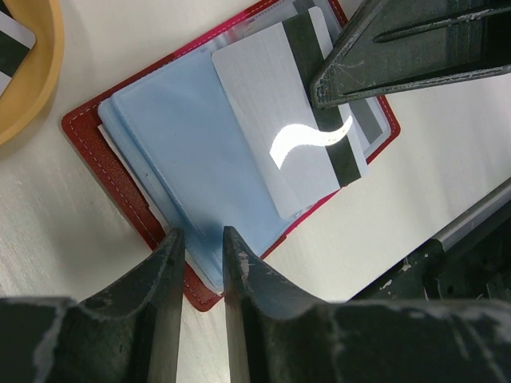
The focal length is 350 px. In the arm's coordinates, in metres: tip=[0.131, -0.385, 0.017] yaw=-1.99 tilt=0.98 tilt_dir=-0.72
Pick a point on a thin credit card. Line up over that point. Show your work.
Thin credit card: at (302, 139)
Going straight down, the gripper lands at: (202, 235)
Gap right in the image ~ 0.050 m
Gap up in the image ~ 0.045 m
Image right, in the arm's axes = (cos(yaw), sin(yaw)) = (cos(-1.99), sin(-1.99)) = (-0.407, -0.913)
Image up, in the arm's axes = (-sin(yaw), cos(yaw)) = (0.913, -0.407)
Move = gap right * image right + gap up * image up = 0.050 * (-0.407, -0.913) + 0.045 * (0.913, -0.407) = (0.021, -0.064) m
Target = tip + move = (0.131, -0.385) + (0.021, -0.064) = (0.152, -0.449) m
Length of the move = sqrt(0.021**2 + (-0.064)**2) = 0.067 m
Lined up already (within 0.02 m)? 0.067 >= 0.02, so no
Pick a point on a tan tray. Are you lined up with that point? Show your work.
Tan tray: at (31, 87)
Going straight down, the gripper lands at: (202, 235)
Gap right in the image ~ -0.067 m
Gap up in the image ~ 0.057 m
Image right, in the arm's axes = (cos(yaw), sin(yaw)) = (cos(-1.99), sin(-1.99)) = (-0.407, -0.913)
Image up, in the arm's axes = (-sin(yaw), cos(yaw)) = (0.913, -0.407)
Move = gap right * image right + gap up * image up = -0.067 * (-0.407, -0.913) + 0.057 * (0.913, -0.407) = (0.079, 0.038) m
Target = tip + move = (0.131, -0.385) + (0.079, 0.038) = (0.210, -0.347) m
Length of the move = sqrt(0.079**2 + 0.038**2) = 0.088 m
Lined up (within 0.02 m)? 0.088 >= 0.02, so no
